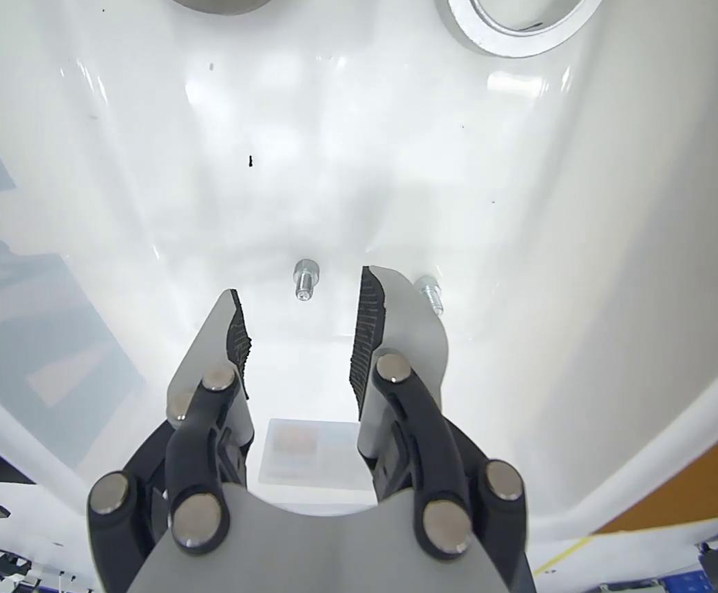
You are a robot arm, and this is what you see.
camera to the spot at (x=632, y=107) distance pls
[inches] 4.9 in.
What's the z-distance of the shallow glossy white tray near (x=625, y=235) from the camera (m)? 0.158 m.
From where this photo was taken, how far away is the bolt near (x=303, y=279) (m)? 0.152 m.
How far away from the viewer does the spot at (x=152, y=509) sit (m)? 0.063 m.
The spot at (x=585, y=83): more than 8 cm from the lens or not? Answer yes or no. Yes.
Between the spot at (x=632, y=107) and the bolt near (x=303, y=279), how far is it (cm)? 14.6 cm.
